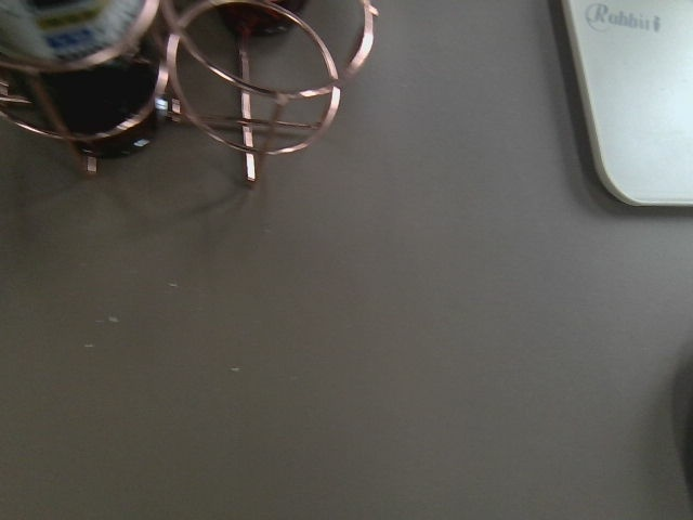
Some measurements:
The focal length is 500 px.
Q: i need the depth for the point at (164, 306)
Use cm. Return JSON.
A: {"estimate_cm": 28.5}
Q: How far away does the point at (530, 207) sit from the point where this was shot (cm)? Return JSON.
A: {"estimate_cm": 37.6}
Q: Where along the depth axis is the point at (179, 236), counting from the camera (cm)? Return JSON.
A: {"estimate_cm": 29.5}
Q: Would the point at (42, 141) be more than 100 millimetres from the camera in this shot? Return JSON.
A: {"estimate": true}
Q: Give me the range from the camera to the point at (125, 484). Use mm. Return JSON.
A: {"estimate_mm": 263}
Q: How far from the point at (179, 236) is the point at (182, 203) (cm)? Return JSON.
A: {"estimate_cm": 2.1}
